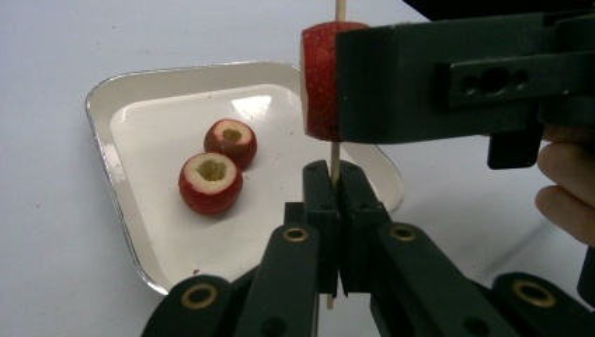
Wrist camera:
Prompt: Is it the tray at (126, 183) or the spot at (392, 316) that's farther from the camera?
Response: tray at (126, 183)

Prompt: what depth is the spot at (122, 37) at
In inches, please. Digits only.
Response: 9.5

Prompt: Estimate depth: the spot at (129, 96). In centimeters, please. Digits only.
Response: 18.9

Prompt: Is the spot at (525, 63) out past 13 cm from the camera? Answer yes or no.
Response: No.

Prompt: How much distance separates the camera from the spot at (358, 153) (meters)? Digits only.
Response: 0.208

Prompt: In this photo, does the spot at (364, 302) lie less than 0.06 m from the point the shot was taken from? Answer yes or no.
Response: No.

